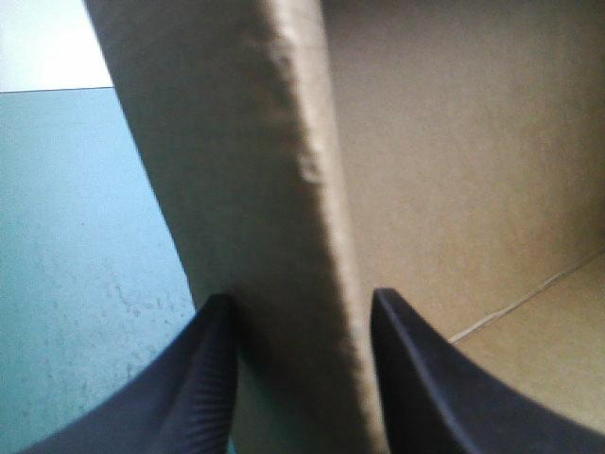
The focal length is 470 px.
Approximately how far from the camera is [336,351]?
0.092m

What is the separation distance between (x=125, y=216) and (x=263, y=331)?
0.382 metres

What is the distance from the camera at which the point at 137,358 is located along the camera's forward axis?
1.243 ft

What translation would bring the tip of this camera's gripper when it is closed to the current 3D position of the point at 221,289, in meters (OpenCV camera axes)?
(-0.021, -0.009, 0.001)

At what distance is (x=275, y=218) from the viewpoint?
8.9 cm

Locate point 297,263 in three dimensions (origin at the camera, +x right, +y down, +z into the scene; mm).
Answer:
(0, 11, 90)

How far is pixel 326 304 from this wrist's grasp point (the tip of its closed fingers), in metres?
0.034

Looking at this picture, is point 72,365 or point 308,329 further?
point 72,365

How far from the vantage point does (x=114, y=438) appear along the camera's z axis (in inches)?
2.44

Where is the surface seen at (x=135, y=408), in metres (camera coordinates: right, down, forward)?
(-0.024, 0.031, 0.070)

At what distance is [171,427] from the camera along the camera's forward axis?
0.065m

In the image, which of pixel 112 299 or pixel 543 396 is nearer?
pixel 543 396

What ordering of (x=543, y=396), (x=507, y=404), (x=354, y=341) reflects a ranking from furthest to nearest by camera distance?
(x=543, y=396), (x=354, y=341), (x=507, y=404)

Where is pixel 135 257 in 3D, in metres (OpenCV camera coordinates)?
(-0.150, 0.050, 0.433)

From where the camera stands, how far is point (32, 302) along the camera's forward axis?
38.3 cm

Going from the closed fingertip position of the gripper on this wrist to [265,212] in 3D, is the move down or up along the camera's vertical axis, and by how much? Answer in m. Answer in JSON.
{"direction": "up", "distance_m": 0.030}

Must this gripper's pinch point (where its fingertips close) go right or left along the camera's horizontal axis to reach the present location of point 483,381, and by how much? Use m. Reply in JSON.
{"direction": "right", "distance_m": 0.028}

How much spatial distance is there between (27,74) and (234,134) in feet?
1.742

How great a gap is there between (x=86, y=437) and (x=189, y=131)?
6.0 centimetres

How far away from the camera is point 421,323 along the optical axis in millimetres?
97

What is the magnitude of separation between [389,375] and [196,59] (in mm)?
75

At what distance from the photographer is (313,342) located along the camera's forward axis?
9.6cm

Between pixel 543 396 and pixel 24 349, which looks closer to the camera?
pixel 543 396

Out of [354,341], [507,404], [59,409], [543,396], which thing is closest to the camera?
[507,404]

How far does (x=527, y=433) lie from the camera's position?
0.198 ft

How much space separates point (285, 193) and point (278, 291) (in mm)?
25

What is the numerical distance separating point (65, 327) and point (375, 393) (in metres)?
0.352
